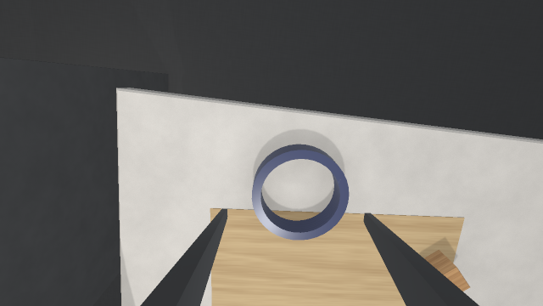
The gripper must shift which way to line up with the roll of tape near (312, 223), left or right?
right
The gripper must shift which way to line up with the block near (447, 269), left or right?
right
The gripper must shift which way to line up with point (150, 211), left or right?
left
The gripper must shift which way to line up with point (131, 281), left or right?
left
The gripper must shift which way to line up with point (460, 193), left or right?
right
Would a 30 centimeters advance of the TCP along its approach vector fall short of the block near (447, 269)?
No.
